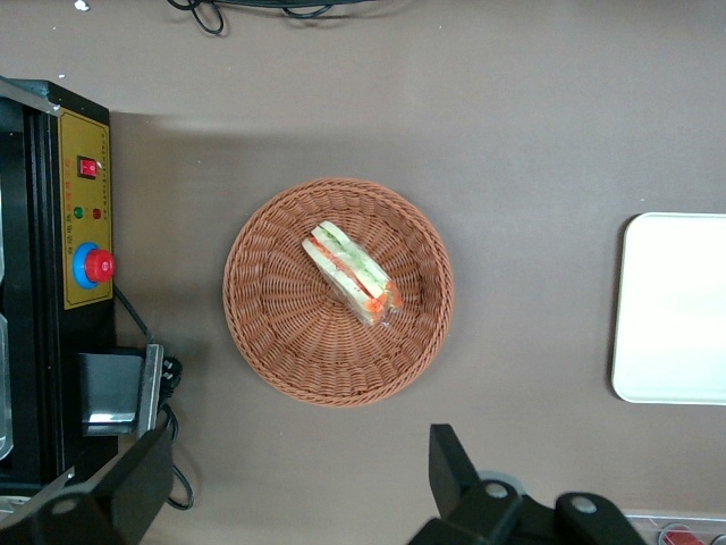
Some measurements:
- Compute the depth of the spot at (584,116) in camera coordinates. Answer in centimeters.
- 58.2 centimetres
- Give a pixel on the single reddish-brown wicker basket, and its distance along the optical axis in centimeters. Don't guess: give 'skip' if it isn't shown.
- (272,340), 60.3 centimetres
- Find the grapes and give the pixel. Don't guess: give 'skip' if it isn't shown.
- skip
